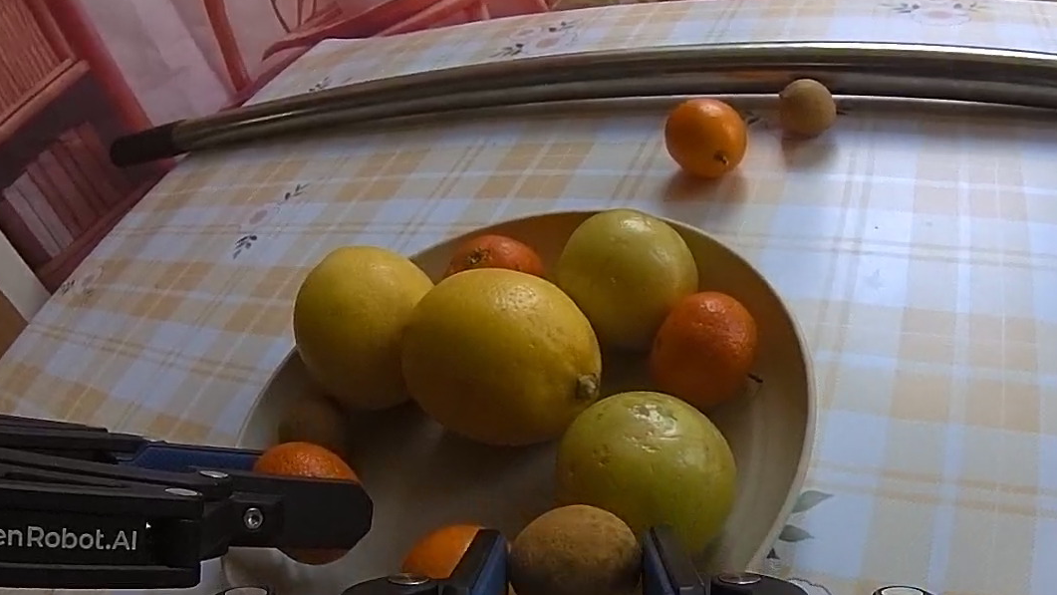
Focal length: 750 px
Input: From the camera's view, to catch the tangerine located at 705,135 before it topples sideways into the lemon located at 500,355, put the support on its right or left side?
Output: Left.
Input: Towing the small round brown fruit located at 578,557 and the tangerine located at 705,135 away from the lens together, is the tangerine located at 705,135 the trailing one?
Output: No.
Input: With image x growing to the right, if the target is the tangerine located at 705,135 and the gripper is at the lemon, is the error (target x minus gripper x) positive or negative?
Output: Positive.
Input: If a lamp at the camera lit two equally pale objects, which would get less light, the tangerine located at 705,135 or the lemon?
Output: The tangerine.
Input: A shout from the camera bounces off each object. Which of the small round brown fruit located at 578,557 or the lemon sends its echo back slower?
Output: The lemon.
